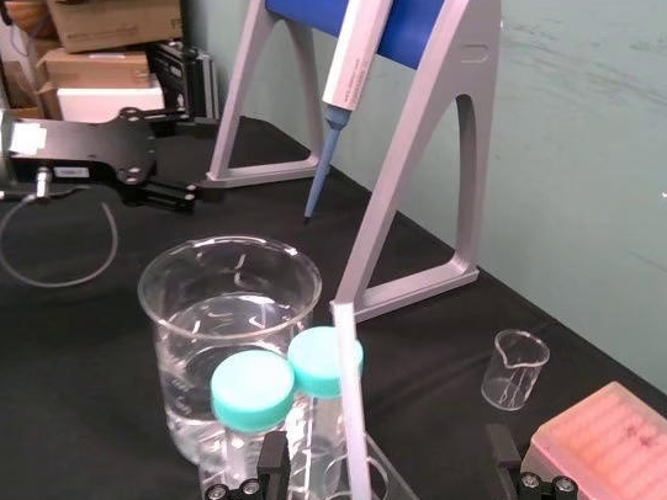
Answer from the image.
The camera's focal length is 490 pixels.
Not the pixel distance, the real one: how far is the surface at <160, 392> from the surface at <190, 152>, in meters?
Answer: approx. 0.440 metres
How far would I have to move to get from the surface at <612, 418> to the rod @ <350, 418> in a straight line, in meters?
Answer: approx. 0.219 metres
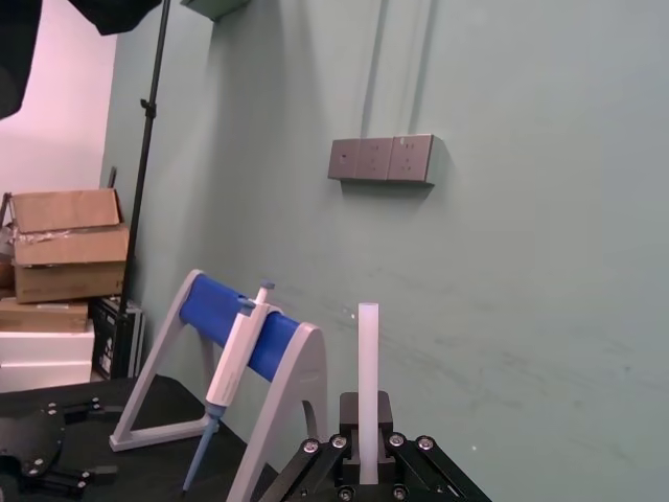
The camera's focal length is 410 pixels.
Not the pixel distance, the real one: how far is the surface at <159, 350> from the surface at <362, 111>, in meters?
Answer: approx. 0.639 metres
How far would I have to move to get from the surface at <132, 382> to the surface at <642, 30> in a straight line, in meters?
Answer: approx. 1.030 metres
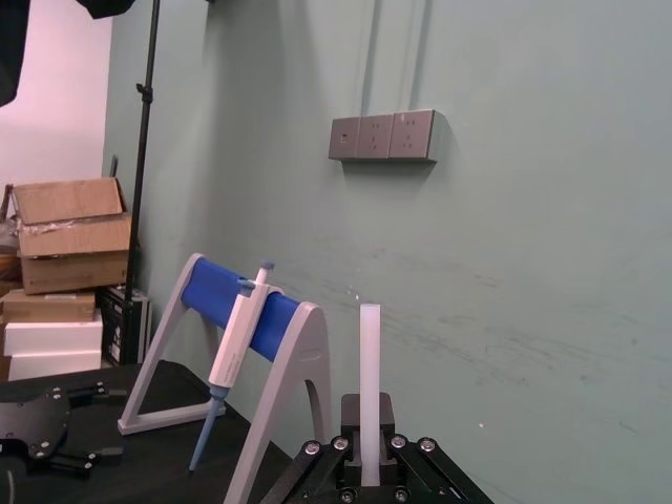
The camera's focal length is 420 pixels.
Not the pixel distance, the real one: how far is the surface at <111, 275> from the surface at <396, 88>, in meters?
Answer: approx. 1.474 metres
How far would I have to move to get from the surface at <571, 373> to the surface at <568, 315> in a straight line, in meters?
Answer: approx. 0.082 metres
